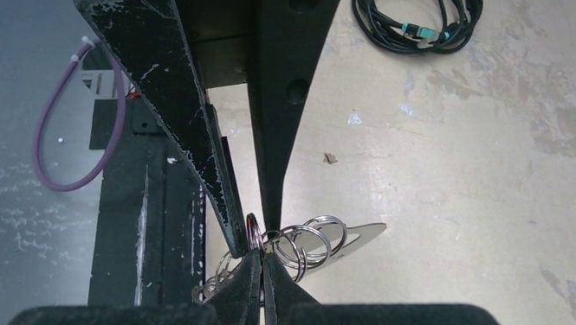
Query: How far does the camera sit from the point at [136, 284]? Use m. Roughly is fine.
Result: Approximately 0.36 meters
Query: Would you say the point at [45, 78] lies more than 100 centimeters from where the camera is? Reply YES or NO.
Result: NO
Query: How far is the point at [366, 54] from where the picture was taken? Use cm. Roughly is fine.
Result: Approximately 51 centimeters
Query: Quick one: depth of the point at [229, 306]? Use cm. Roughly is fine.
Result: Approximately 8 centimeters
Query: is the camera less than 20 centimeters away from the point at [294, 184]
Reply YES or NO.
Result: NO
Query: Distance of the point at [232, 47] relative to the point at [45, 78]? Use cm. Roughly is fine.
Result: Approximately 43 centimeters
